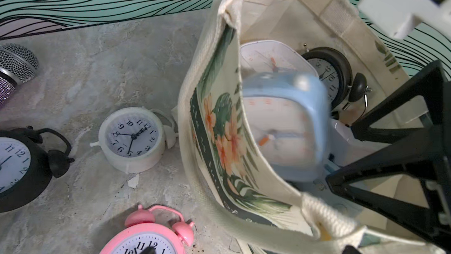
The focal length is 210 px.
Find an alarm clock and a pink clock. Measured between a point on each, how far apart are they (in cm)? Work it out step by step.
Alarm clock: at (133, 135), depth ≈ 31.5 cm
Pink clock: at (144, 233), depth ≈ 27.4 cm
Difference in the image plane ≈ 12.4 cm
Depth difference = 31.5 - 27.4 = 4.1 cm
Straight-line distance = √(difference in the image plane² + depth difference²) = √(12.4² + 4.1²) = 13.1 cm
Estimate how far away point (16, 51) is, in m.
0.30
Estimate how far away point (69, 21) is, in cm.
40.8
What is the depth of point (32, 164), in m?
0.26
